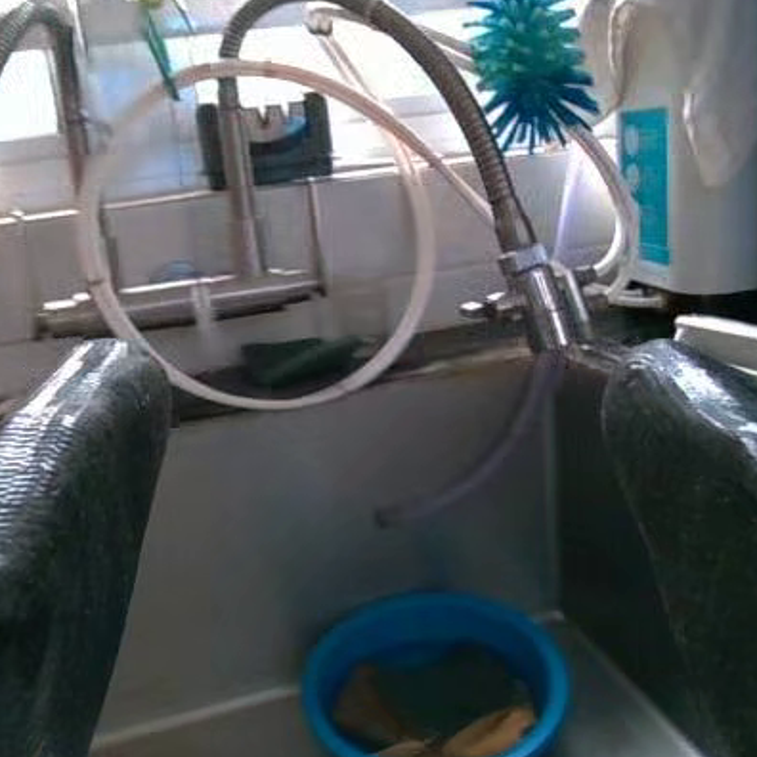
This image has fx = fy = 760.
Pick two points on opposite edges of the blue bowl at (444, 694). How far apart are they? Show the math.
True span ≈ 15.7 cm
Endpoints: (302, 694), (568, 694)
Apparent span = 568 − 302 = 266 px
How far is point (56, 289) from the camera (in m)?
0.477
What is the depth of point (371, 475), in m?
0.512
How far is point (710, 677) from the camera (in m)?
0.076
